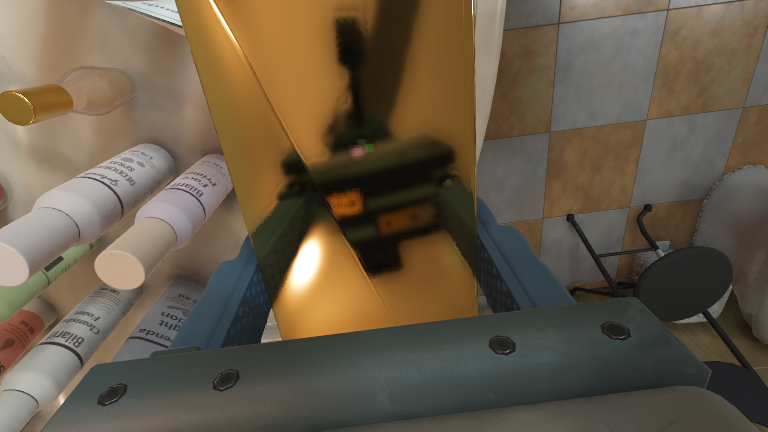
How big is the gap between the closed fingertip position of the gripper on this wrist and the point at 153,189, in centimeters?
27.1

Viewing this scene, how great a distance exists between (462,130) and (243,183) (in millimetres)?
67

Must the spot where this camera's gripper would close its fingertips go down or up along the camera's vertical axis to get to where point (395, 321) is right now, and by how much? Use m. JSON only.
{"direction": "down", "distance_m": 0.034}

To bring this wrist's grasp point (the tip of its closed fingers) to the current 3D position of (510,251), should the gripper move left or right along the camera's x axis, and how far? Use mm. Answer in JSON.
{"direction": "right", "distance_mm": 45}

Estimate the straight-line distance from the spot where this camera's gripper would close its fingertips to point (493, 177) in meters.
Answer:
1.26

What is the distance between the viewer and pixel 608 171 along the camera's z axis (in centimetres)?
137.0

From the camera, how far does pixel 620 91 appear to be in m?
1.25

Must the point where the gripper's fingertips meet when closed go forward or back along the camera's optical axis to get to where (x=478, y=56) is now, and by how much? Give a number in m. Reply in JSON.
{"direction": "forward", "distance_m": 0.189}

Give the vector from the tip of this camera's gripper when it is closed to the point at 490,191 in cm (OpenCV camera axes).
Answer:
(39.4, -9.5, 121.5)

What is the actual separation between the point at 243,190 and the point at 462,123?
0.07 m

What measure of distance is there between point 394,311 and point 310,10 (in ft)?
0.33

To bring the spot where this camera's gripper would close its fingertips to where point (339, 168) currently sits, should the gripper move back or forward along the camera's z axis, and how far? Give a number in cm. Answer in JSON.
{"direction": "back", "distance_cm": 4.9}

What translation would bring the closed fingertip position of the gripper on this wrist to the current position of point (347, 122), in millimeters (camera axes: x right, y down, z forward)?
(-4, -32, -55)

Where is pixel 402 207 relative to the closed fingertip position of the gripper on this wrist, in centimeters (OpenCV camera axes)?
(1.2, -0.8, -4.2)

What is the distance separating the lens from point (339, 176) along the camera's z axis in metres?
0.12

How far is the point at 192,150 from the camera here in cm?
37.7

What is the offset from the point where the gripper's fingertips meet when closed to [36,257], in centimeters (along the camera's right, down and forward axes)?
(-20.0, 1.9, 6.1)

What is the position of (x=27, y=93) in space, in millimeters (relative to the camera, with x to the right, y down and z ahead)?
(-228, -78, 242)

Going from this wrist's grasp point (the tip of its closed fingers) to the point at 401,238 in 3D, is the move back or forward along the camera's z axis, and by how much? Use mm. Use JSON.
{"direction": "back", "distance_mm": 38}

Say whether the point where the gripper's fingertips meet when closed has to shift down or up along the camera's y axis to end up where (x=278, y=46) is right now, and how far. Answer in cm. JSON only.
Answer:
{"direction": "up", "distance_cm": 5.0}
